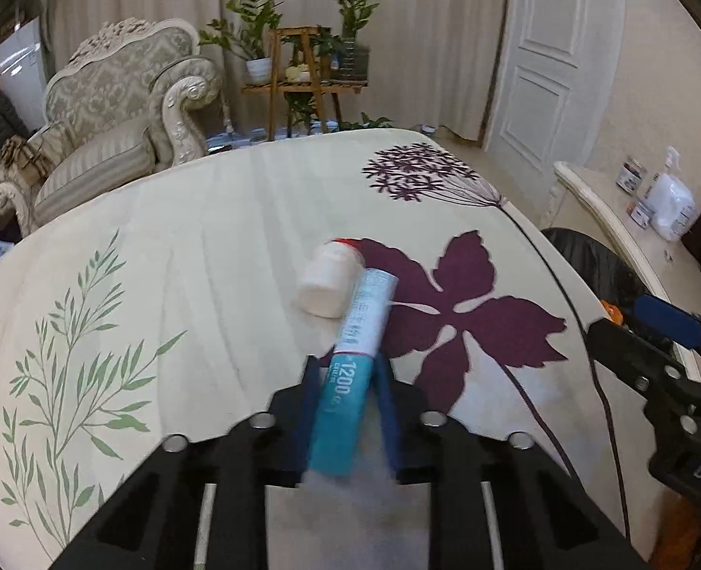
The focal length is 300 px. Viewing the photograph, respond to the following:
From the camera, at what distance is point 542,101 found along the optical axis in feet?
3.402

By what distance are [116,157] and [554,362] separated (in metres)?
1.255

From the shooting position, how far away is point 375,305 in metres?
0.125

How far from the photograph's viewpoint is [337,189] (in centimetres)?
21.1

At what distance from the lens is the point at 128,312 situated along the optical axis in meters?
0.136

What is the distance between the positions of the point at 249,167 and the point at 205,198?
5.3 cm

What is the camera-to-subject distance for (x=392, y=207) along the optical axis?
0.642 ft

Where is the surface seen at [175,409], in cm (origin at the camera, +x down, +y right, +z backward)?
(5.5, -7.7, -10.4)

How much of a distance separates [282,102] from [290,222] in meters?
1.319

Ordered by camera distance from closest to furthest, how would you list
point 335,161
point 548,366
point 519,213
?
point 548,366 < point 519,213 < point 335,161

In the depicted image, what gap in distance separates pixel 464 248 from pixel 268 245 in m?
0.118

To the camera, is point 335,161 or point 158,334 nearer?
point 158,334

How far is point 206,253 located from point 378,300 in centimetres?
11.3

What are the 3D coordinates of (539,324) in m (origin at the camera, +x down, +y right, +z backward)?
(0.021, 0.100, -0.131)

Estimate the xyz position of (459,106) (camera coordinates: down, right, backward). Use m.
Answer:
(-1.161, 0.709, -1.559)

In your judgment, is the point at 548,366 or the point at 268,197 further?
the point at 268,197

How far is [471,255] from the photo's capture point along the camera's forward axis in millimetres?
163

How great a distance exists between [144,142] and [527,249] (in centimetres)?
121.9

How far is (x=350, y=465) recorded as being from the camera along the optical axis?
91 mm

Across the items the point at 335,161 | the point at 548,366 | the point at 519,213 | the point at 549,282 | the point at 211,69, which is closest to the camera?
the point at 548,366

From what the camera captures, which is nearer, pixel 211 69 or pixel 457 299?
pixel 457 299

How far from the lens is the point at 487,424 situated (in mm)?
103

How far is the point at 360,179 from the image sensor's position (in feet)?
0.728
